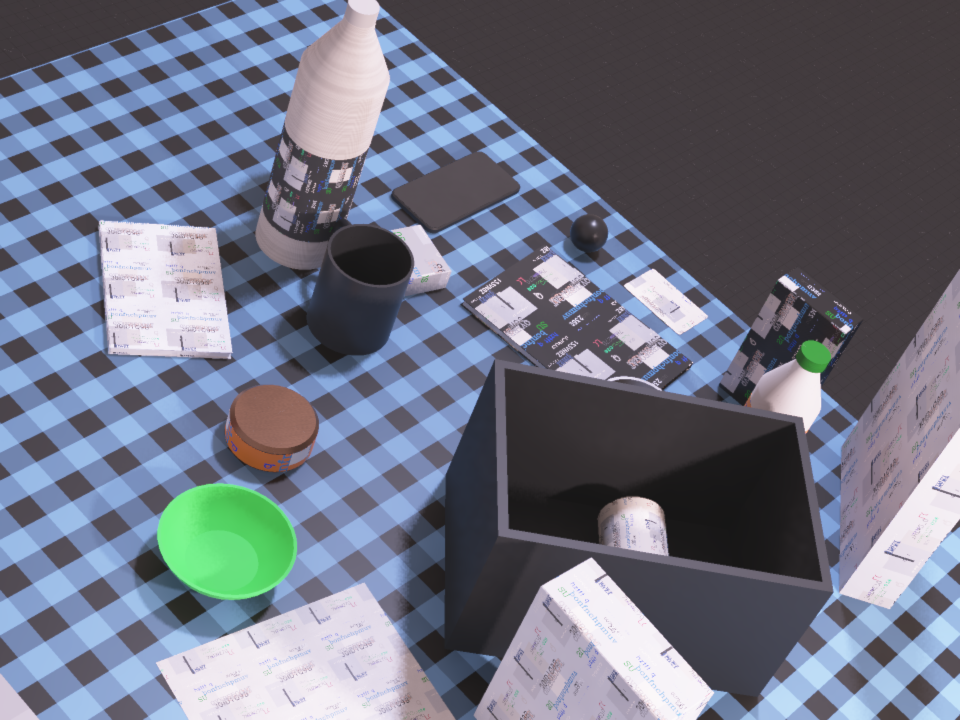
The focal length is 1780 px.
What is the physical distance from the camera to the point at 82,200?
72.31 inches

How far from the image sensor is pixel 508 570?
4.932 ft

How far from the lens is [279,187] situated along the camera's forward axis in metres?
1.797

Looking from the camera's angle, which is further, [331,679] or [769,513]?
[769,513]

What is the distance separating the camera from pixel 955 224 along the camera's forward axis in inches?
152.68

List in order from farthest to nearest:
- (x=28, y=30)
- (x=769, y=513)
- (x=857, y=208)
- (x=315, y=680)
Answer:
1. (x=857, y=208)
2. (x=28, y=30)
3. (x=769, y=513)
4. (x=315, y=680)

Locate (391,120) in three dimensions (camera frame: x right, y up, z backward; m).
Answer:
(-0.102, 0.277, -2.064)

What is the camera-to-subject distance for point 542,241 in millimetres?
1995

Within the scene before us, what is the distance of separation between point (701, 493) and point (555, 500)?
0.142m

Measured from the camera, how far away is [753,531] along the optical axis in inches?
67.33

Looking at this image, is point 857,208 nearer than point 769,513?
No

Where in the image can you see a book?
(163, 291)

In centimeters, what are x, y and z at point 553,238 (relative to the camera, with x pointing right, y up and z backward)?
(8.3, 13.6, -200.4)

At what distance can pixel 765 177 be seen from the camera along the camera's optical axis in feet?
12.466

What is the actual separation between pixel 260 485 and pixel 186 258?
28.5 cm

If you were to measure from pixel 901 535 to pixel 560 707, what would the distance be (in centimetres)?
43.0

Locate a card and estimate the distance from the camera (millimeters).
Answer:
(666,301), 1984 millimeters

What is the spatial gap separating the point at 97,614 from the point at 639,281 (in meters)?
0.760

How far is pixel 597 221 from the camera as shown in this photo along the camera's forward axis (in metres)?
1.978
